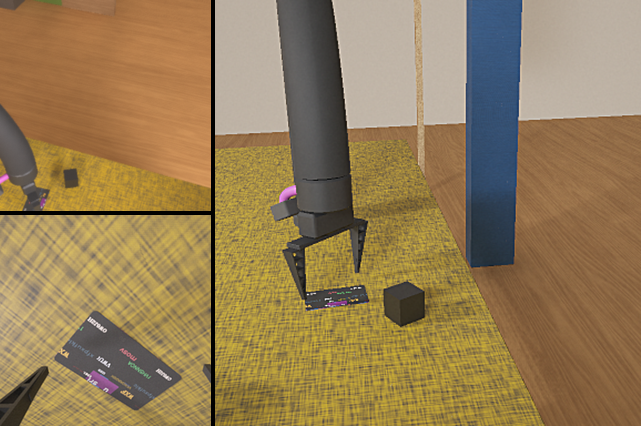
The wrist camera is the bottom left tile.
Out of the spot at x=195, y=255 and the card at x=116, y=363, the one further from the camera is the card at x=116, y=363.
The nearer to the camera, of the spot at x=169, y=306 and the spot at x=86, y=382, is the spot at x=169, y=306.
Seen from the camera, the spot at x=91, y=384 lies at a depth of 14 centimetres.
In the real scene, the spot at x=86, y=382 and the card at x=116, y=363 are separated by 3 centimetres, point to point.
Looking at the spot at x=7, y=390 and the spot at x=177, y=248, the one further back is the spot at x=7, y=390.
